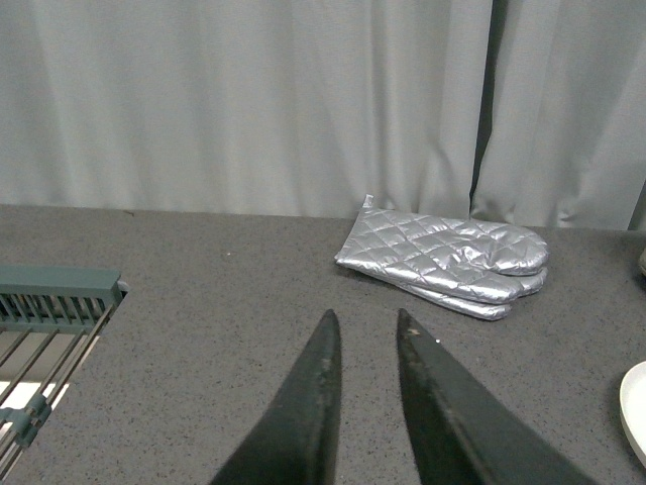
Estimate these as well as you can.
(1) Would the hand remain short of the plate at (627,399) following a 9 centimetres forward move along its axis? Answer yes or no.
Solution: yes
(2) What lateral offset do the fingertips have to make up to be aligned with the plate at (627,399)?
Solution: 27.8 centimetres to the right
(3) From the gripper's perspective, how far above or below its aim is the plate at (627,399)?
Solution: 24.5 centimetres down
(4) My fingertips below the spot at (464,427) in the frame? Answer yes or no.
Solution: no
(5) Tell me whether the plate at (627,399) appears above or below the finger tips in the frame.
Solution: below
